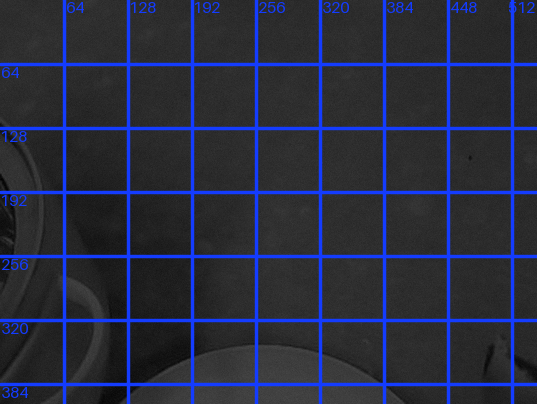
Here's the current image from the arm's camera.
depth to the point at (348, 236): 0.458 m.
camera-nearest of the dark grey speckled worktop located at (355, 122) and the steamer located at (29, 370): The steamer.
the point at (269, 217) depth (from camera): 0.474 m.
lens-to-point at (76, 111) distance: 0.557 m.
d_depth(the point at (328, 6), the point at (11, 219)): 0.256 m.
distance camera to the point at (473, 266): 0.436 m.
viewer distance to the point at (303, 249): 0.454 m.
